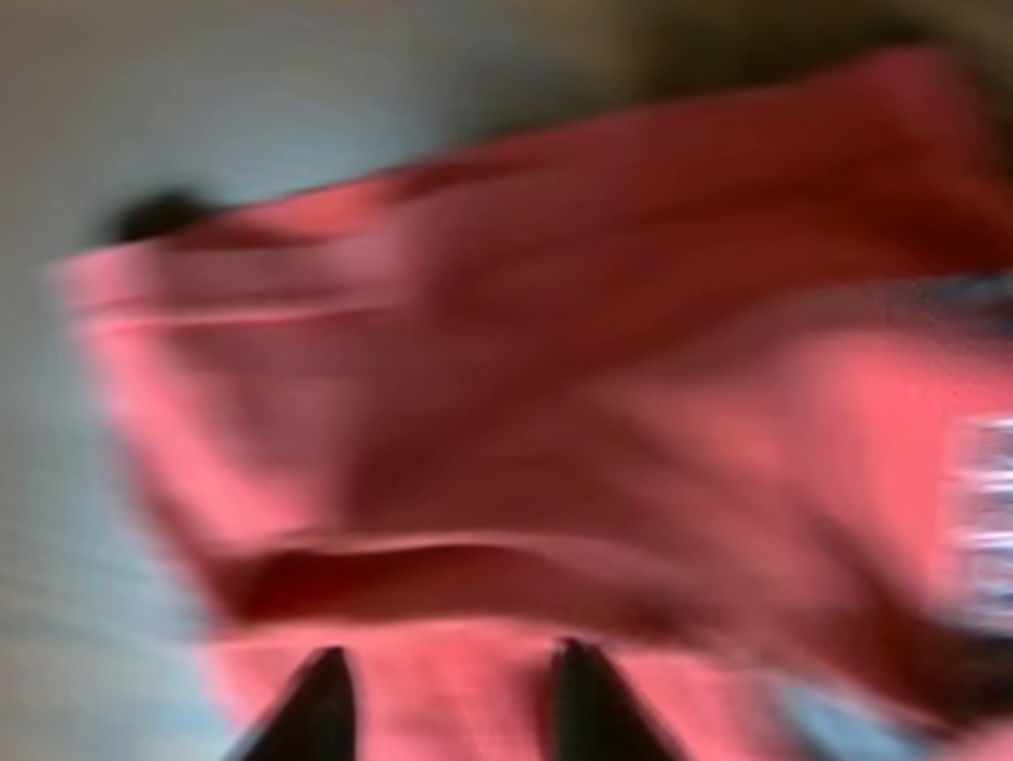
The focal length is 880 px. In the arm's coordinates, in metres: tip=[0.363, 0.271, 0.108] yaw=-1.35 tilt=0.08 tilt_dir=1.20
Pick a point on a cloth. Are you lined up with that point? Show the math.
Cloth: at (605, 380)
Going straight down, the gripper lands at: (486, 366)
Error right in the picture ≈ 0.026 m
Error up in the picture ≈ -0.002 m
Picture right, in the arm's axes = (cos(yaw), sin(yaw)) = (cos(-1.35), sin(-1.35)) = (0.219, -0.976)
Picture up, in the arm's axes = (-sin(yaw), cos(yaw)) = (0.976, 0.219)
Move = error right × picture right + error up × picture up = 0.026 × (0.219, -0.976) + (-0.002) × (0.976, 0.219) = (0.004, -0.026) m
Target = tip + move = (0.363, 0.271) + (0.004, -0.026) = (0.367, 0.245) m
Distance to move = √(0.004² + (-0.026)²) = 0.026 m
Lined up (within 0.02 m)? 0.026 ≥ 0.02, so no
